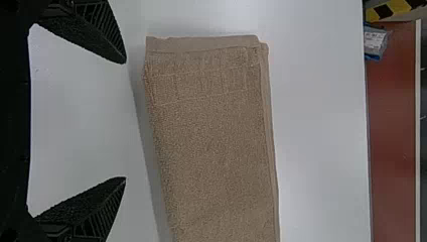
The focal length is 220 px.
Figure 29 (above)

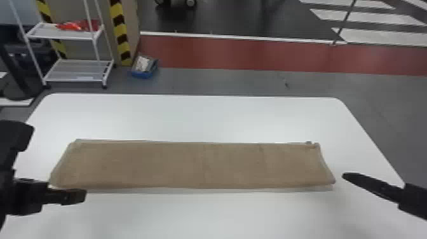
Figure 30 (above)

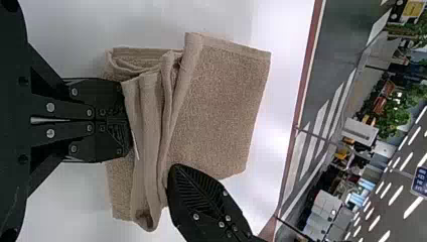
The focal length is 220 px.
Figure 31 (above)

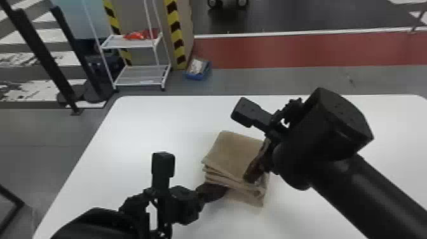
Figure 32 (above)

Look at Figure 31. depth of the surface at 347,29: 146.8 inches.
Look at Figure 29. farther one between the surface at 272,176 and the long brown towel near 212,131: The surface at 272,176.
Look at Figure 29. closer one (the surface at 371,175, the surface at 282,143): The surface at 282,143.
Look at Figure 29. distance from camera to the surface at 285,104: 12.9 inches.
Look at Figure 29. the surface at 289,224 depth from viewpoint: 13.8 inches.
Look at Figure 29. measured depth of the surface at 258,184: 12.4 inches.
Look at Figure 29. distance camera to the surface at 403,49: 84.0 inches.
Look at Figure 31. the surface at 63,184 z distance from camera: 7.3 inches.
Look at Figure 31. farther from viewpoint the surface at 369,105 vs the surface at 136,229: The surface at 369,105.
